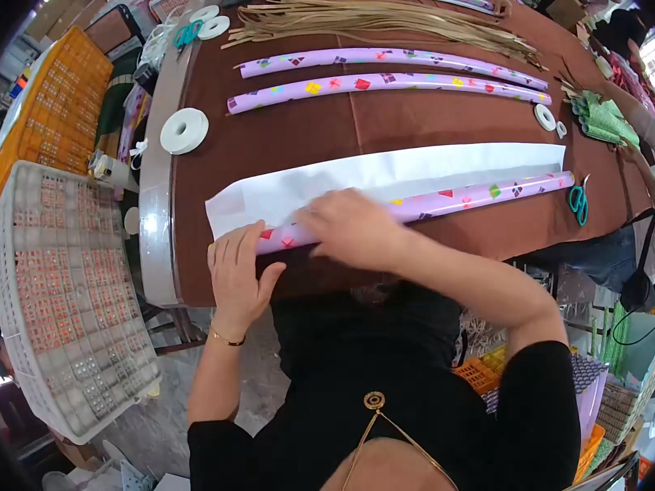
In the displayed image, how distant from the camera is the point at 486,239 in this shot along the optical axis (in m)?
0.345

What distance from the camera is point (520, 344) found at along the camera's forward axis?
0.215 metres

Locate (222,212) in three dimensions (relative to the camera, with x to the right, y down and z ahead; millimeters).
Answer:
(-150, -47, 335)

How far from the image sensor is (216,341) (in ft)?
0.998

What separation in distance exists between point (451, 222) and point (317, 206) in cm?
19.7

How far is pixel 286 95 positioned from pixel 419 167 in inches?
9.17

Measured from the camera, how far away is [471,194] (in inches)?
12.62

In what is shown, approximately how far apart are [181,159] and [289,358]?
0.428 m

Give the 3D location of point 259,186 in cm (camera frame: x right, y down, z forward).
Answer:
(-9.5, -8.2, 33.6)

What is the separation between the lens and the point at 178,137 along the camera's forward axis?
330mm

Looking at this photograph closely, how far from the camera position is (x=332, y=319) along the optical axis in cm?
44.2

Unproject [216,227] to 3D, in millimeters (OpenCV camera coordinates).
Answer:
(-160, -26, 339)

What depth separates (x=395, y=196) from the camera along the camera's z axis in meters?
0.333

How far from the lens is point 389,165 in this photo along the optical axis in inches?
13.56

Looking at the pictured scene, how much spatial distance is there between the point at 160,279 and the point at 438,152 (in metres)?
0.490

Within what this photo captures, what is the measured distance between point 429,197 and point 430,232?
1.98 inches

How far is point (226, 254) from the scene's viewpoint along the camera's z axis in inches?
11.48
